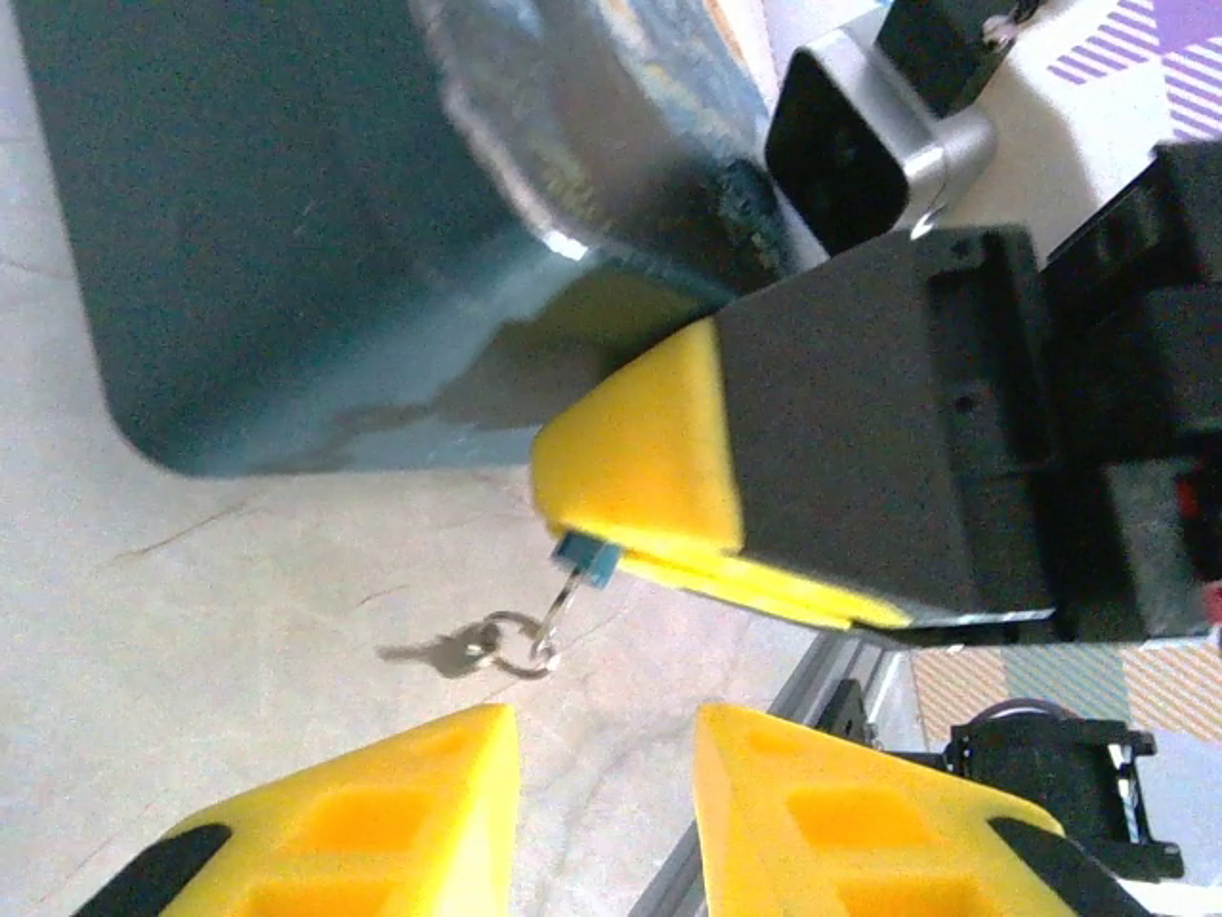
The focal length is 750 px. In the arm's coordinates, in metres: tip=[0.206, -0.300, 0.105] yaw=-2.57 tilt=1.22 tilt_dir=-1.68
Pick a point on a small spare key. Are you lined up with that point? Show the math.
Small spare key: at (455, 656)
Where the gripper would land if lowered vertically: (190, 746)
Gap right in the picture: about 0.067 m
Gap up in the picture: about 0.023 m
Picture right, in the arm's axes = (cos(yaw), sin(yaw)) = (cos(-2.57), sin(-2.57)) = (-0.841, -0.541)
Picture up, in the arm's axes = (-sin(yaw), cos(yaw)) = (0.541, -0.841)
Move = gap right * picture right + gap up * picture up = 0.067 * (-0.841, -0.541) + 0.023 * (0.541, -0.841) = (-0.044, -0.056) m
Goal = tip + move = (0.206, -0.300) + (-0.044, -0.056) = (0.162, -0.356) m
Distance to move = sqrt((-0.044)^2 + (-0.056)^2) = 0.071 m
Lined up (within 0.02 m)? 0.071 >= 0.02, so no
